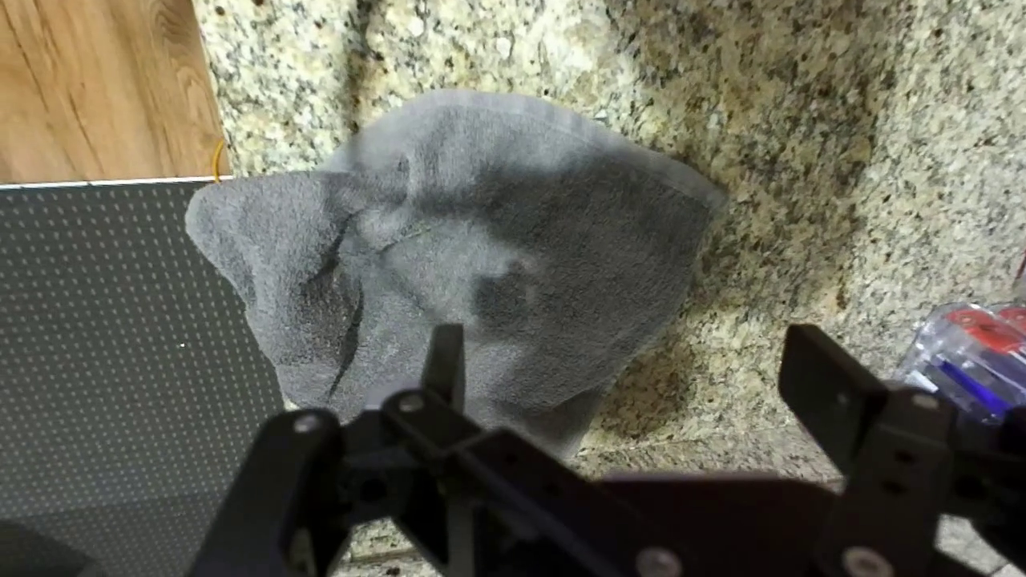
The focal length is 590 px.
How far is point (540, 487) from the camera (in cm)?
8.5
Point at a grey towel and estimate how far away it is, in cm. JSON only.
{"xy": [513, 240], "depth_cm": 40.8}
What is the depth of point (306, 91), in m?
0.36
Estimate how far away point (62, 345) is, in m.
1.33
